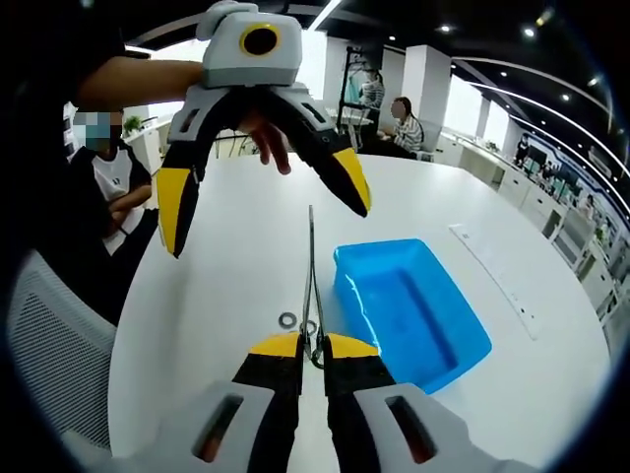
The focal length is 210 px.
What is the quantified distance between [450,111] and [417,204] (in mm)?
4705

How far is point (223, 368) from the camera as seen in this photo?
0.156 m

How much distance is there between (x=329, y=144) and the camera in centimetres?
13.6

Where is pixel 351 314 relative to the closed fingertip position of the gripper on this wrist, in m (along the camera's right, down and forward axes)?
(0.031, 0.010, 0.066)

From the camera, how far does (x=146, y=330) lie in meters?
0.163

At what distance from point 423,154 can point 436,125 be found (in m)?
0.545

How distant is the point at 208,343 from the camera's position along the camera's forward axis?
17.3cm

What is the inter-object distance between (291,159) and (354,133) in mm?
1798

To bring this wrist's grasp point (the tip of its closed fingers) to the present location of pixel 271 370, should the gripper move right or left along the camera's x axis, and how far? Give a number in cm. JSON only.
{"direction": "left", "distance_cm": 2.1}

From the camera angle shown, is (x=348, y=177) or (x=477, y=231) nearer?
(x=348, y=177)

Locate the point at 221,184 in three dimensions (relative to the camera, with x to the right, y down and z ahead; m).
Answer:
(-0.219, -0.132, 0.441)

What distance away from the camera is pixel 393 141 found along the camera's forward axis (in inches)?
77.18

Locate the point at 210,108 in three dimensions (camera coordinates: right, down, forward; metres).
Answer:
(-0.070, -0.087, 0.105)

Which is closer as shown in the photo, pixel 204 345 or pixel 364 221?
pixel 204 345

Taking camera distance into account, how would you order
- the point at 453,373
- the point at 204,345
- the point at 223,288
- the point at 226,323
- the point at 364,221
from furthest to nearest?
the point at 364,221 > the point at 223,288 > the point at 226,323 > the point at 204,345 > the point at 453,373

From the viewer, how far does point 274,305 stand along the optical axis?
21.9cm

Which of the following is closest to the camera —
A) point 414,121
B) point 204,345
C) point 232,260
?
point 204,345

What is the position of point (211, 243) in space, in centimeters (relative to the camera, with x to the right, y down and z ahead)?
(-15.7, 0.4, 28.5)

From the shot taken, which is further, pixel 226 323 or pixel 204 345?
pixel 226 323

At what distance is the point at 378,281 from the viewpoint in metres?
0.252

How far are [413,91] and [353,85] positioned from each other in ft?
8.729

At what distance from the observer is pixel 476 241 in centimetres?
34.4

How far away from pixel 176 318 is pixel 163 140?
412.6 centimetres

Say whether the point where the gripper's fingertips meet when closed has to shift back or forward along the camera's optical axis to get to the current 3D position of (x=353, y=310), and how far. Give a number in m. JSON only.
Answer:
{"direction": "forward", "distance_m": 0.061}

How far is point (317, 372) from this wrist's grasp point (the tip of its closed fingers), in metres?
0.071

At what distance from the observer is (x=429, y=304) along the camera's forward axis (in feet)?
0.718

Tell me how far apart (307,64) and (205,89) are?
170.63 inches
